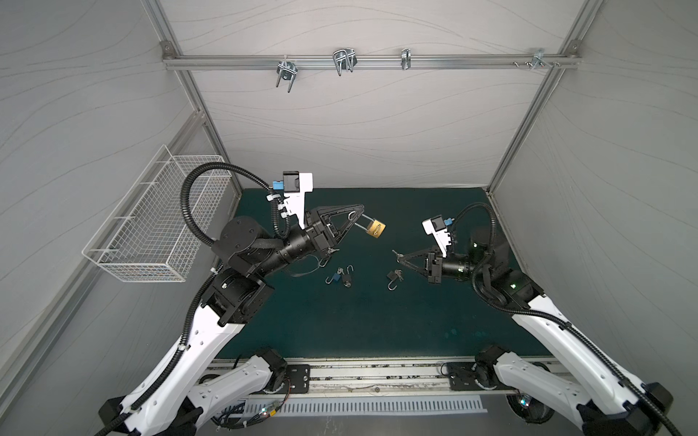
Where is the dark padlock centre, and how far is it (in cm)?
(347, 282), 94.2 cm
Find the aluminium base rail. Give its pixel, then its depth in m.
(399, 377), 0.770 m
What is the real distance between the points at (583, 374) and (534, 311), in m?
0.11
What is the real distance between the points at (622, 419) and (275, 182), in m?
0.62
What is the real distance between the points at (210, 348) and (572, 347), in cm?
57.8
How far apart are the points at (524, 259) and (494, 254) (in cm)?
69.8
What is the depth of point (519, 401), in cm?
74.4
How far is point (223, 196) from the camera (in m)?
0.78
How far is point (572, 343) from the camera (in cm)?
44.5
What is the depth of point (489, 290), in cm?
52.8
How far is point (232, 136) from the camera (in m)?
1.05
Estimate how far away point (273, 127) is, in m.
1.03
